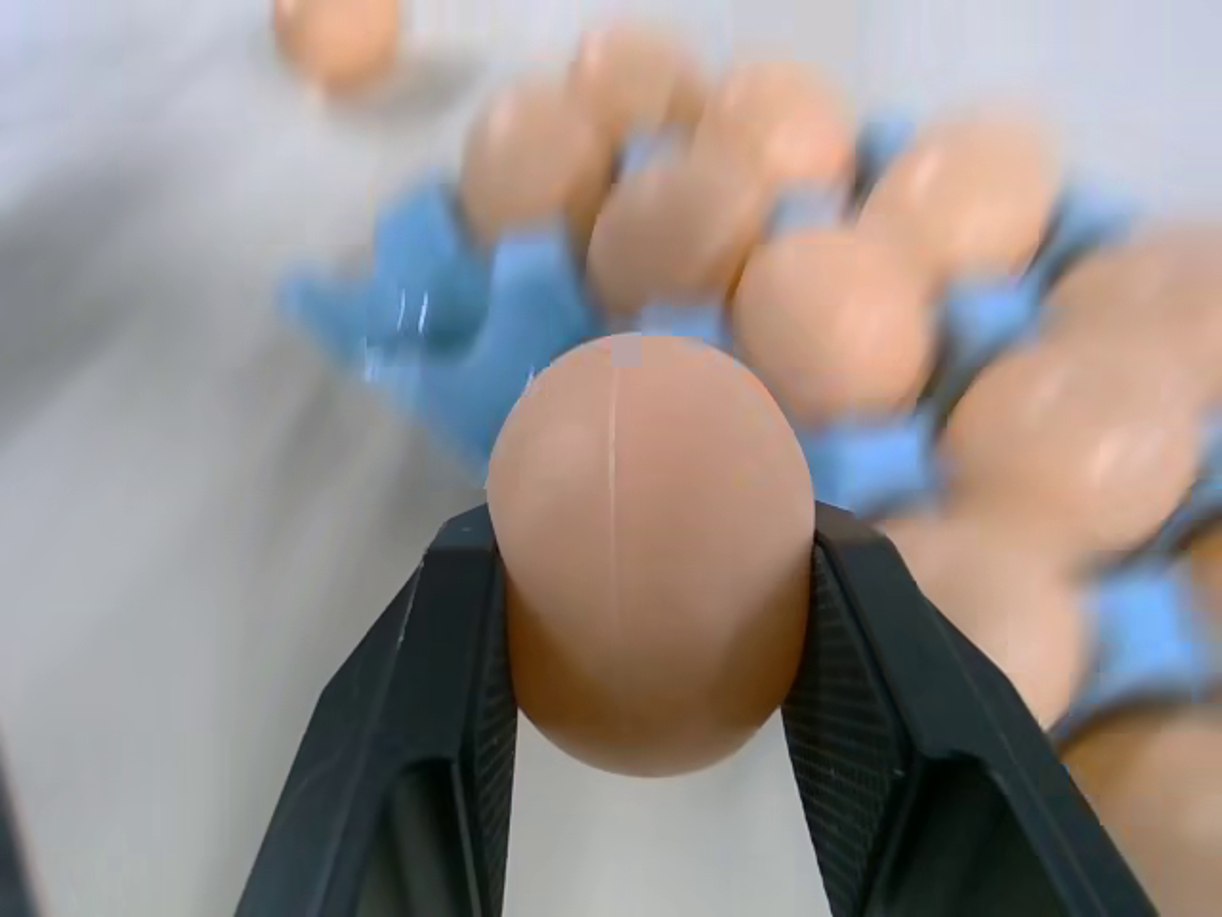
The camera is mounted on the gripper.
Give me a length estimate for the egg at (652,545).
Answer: I make the egg at (652,545) about 4.5 cm.
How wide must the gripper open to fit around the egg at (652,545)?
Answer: My estimate is 3.0 cm.
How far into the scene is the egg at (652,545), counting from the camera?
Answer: Roughly 7.1 cm.
